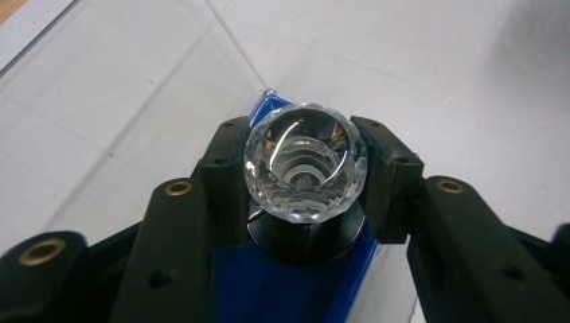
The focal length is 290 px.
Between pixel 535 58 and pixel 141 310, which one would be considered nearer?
pixel 141 310

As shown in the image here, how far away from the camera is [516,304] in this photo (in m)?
0.046

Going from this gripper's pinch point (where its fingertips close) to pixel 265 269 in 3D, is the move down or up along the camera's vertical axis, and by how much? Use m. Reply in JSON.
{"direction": "down", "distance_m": 0.052}

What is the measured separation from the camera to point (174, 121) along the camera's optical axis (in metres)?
0.177

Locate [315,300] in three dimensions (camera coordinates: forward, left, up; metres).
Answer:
(0.121, -0.012, -0.058)

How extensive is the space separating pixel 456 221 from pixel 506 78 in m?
0.151

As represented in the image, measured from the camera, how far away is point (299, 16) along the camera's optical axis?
0.654 ft

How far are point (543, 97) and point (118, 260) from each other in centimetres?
21.5

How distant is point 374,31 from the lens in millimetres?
189

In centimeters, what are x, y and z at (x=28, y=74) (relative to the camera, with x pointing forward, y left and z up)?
(20.1, 17.8, 6.1)

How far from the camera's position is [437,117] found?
16.3cm

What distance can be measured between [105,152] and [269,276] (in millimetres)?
124

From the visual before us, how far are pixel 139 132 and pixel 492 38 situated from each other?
225mm

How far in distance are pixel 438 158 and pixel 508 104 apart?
0.176 feet

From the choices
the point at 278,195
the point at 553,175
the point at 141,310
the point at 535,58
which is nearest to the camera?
the point at 141,310

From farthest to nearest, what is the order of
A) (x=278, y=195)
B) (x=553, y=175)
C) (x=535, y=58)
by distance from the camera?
(x=535, y=58) → (x=553, y=175) → (x=278, y=195)

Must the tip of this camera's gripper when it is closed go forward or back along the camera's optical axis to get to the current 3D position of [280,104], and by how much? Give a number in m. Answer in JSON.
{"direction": "forward", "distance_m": 0.048}

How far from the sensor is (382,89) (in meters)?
0.172

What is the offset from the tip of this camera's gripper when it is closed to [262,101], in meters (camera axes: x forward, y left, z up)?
(0.048, 0.017, 0.028)

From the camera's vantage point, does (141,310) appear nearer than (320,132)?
Yes

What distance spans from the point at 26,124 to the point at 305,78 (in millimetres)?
182

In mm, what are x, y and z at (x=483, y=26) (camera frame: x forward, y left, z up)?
(183, -125, 86)

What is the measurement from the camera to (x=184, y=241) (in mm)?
60

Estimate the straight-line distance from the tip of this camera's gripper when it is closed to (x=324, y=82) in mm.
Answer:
85

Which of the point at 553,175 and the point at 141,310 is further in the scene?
the point at 553,175

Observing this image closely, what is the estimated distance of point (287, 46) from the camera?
0.626 feet

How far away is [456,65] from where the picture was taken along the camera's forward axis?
174 mm
